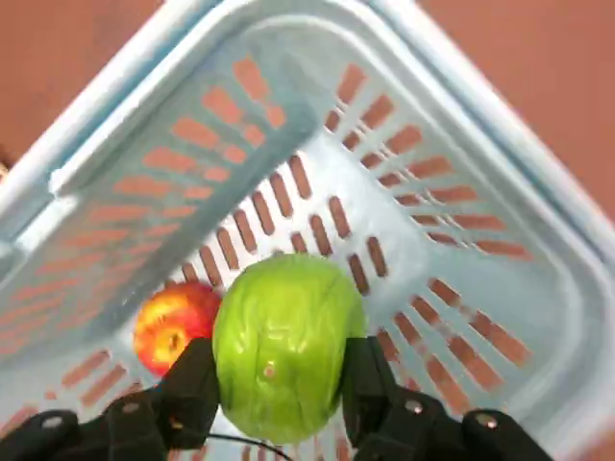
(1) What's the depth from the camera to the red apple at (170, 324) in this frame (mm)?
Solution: 268 mm.
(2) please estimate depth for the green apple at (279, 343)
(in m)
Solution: 0.117 m.
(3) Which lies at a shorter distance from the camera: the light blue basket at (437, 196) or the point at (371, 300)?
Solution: The light blue basket at (437, 196).
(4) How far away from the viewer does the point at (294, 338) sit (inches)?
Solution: 4.6 in.
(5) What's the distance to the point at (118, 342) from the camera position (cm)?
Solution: 32.4 cm.
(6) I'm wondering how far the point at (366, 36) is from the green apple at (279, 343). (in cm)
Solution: 11.5 cm.
